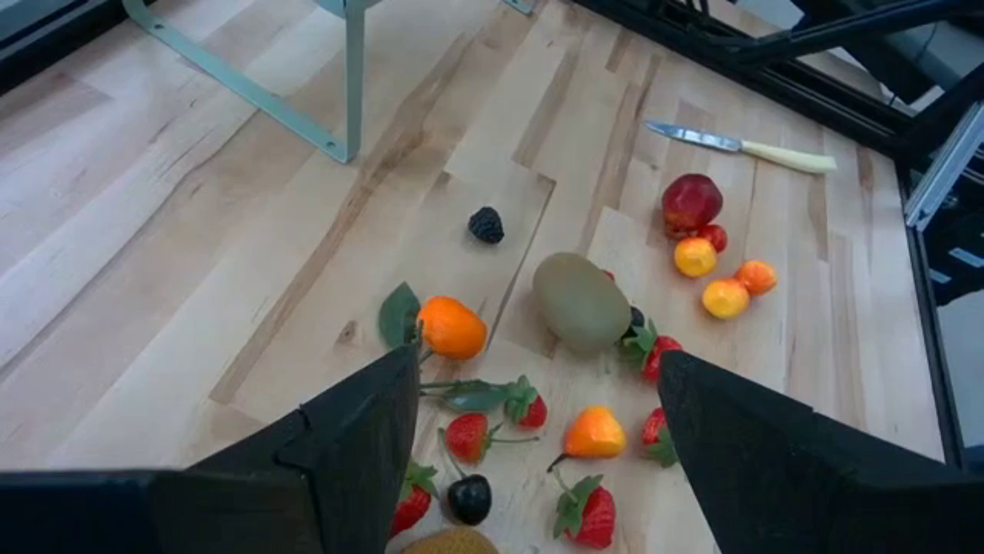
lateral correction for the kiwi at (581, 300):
right
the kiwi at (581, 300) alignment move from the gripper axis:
4.4 centimeters to the right, 6.5 centimeters down
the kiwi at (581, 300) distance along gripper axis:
19.9 centimeters
